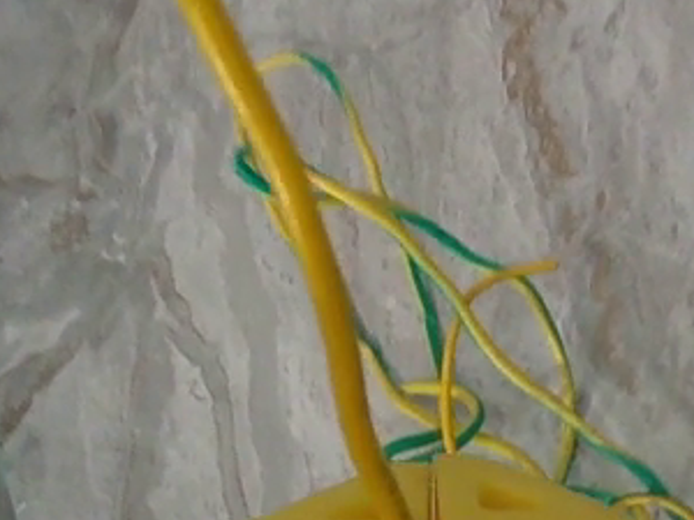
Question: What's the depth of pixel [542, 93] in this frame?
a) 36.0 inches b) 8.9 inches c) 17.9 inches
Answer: b

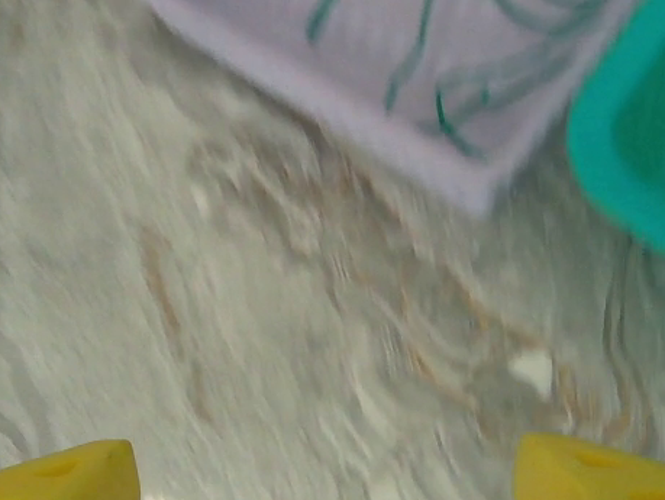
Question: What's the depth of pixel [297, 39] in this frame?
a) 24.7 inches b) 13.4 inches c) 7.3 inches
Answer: b

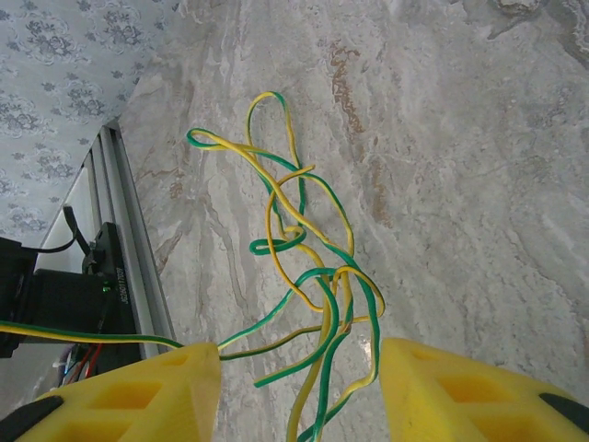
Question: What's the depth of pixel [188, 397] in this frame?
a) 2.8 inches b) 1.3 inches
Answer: a

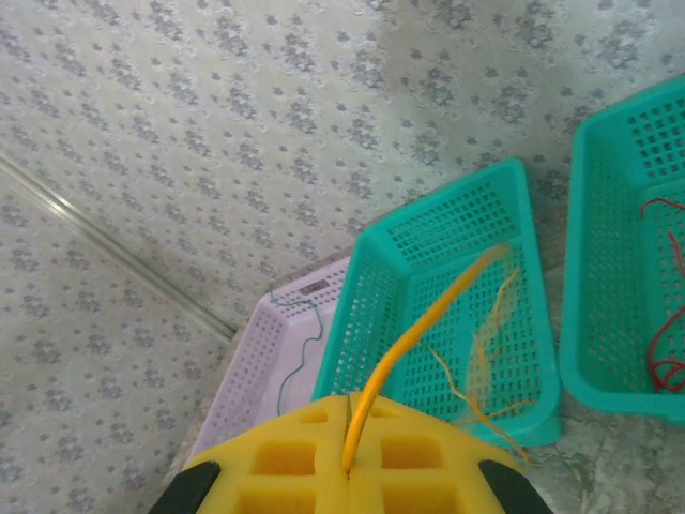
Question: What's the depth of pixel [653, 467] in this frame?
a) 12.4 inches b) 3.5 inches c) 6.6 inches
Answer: a

